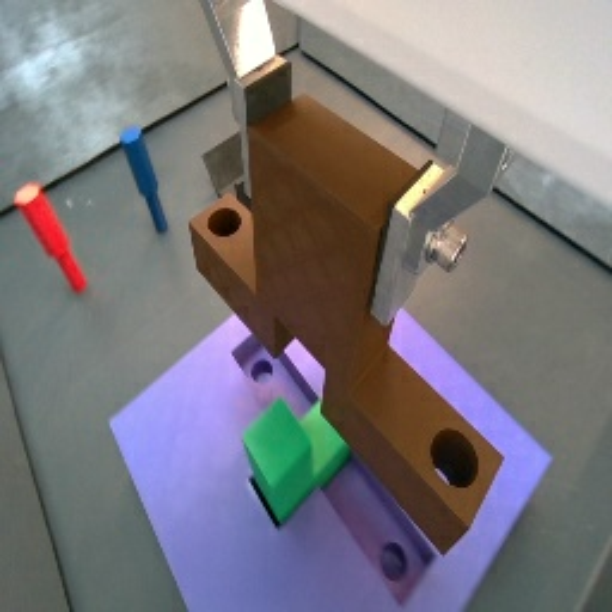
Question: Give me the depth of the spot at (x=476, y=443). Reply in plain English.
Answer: 0.161 m from the camera.

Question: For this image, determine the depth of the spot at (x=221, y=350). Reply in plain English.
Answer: It's 0.312 m away.

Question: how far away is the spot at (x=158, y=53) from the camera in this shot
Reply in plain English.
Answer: 0.567 m.

